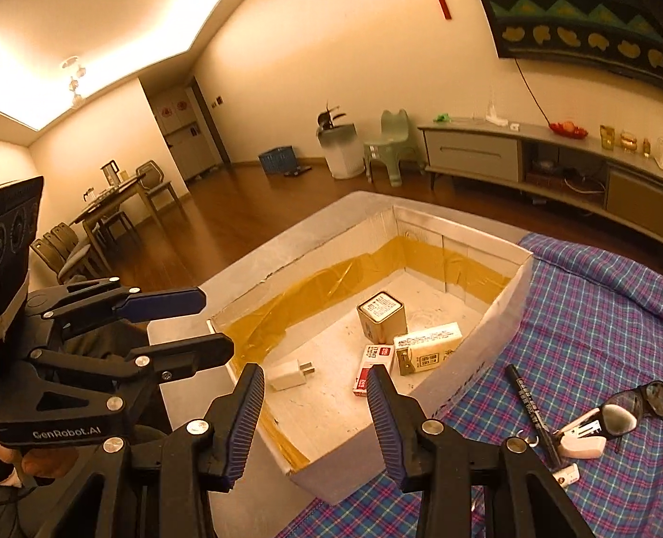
Would pixel (x=134, y=154) be farther from the viewpoint than pixel (x=547, y=212)? Return a boolean.
Answer:
True
How far apart, point to point, are pixel (x=307, y=142) and pixel (x=274, y=369) (feet)? Reply in plain English.
Answer:
Looks like 10.6 feet.
pixel (x=162, y=281) vs pixel (x=406, y=278), which is further away
Reply in plain English.
Answer:
Pixel (x=162, y=281) is farther.
camera distance: pixel (x=307, y=142) less than pixel (x=274, y=369)? Return a boolean.
Answer:
False
Distance of pixel (x=448, y=391) from the lens (feet)? Reply in plain English.
Answer:
The camera is 0.8 feet from pixel (x=448, y=391).
